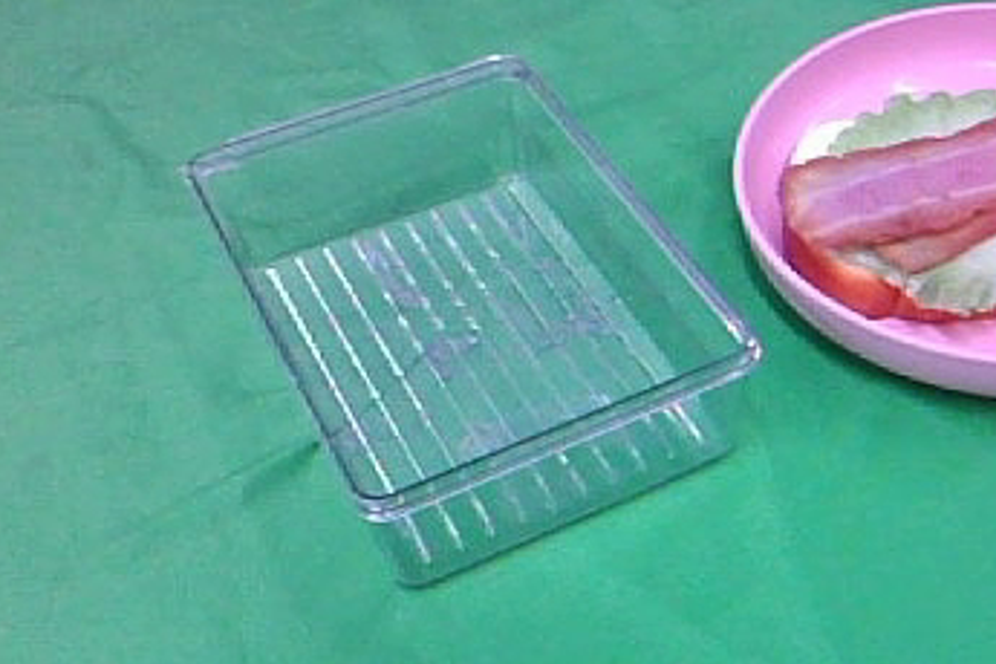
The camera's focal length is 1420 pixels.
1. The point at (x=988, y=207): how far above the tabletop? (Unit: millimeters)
32 mm.
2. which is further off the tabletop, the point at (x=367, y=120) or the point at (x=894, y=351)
The point at (x=367, y=120).
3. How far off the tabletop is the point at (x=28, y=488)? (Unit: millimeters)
0 mm.
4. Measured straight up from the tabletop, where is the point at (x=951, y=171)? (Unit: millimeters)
36 mm.
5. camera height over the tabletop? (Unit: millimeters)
359 mm.
